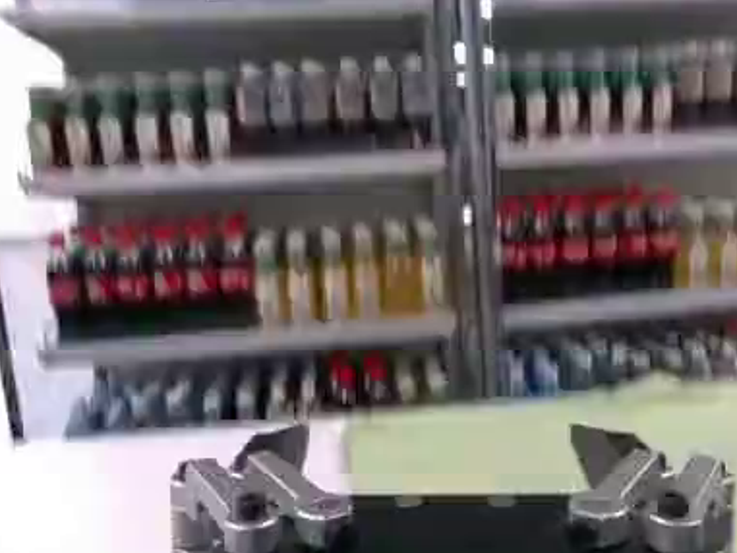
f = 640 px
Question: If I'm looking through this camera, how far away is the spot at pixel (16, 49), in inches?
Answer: approx. 66.4 inches

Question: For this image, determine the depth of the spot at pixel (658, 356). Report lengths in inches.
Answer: approx. 42.2 inches

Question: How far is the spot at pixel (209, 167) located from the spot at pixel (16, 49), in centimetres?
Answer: approx. 102.5 centimetres

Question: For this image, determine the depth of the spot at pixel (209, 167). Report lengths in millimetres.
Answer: approx. 1015 millimetres

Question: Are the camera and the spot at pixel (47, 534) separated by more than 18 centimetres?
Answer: yes

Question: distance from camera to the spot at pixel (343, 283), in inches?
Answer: approx. 41.6 inches

